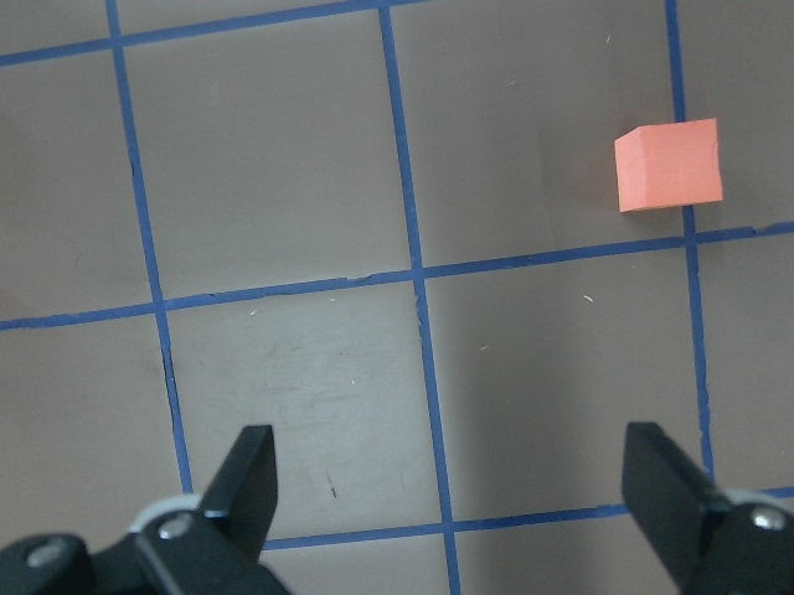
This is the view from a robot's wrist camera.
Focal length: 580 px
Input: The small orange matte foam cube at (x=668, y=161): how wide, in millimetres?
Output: 78 mm
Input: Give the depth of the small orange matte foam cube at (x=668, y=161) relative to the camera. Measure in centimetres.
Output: 44.4 cm
